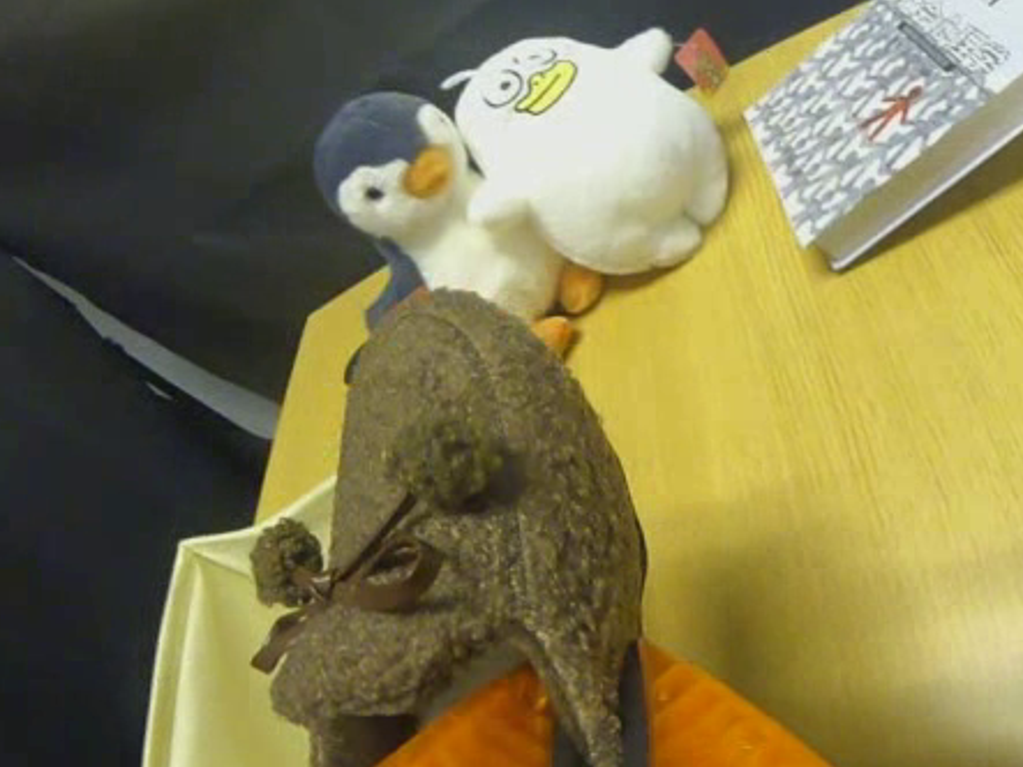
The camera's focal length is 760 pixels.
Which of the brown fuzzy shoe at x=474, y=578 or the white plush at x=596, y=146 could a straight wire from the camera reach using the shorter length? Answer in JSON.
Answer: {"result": "the brown fuzzy shoe"}
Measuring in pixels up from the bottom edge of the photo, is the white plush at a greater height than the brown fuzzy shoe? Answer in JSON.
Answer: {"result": "yes"}
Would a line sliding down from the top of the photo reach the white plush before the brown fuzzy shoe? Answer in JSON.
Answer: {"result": "yes"}
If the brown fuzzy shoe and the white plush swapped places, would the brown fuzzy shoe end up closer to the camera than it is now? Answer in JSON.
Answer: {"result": "no"}
